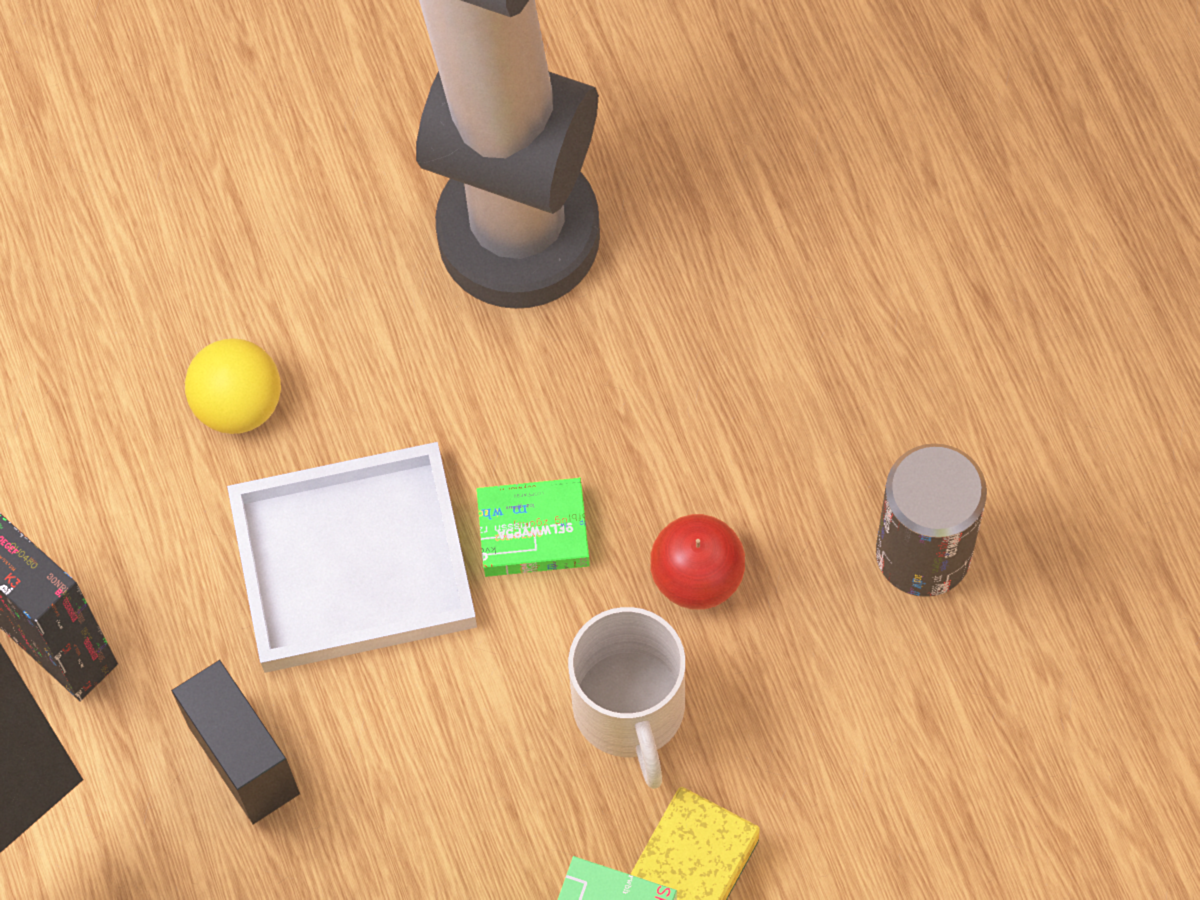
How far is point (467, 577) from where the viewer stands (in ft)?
7.068

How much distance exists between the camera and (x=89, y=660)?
208.9 cm

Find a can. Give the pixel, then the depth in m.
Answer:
[930, 519], 2.032 m

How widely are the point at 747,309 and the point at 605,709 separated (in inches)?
12.45

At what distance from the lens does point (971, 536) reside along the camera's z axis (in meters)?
2.060

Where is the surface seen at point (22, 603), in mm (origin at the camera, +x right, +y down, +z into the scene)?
(-366, 97, 1981)

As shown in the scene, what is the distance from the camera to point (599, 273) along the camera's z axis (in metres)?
2.242

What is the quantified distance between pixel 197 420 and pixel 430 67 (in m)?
0.324

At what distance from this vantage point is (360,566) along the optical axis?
7.074 feet

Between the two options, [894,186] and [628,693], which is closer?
[628,693]

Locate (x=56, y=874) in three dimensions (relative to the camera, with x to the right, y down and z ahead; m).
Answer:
(-0.362, 0.283, 2.080)

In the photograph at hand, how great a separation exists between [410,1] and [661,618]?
0.559 metres

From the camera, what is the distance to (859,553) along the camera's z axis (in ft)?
7.069

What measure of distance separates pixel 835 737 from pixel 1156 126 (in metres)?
0.525

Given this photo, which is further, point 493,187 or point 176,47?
point 176,47

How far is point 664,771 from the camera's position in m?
2.097

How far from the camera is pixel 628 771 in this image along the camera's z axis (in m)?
2.098

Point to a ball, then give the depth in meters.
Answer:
[232,386], 2.145 meters

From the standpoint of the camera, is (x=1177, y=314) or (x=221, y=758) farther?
(x=1177, y=314)
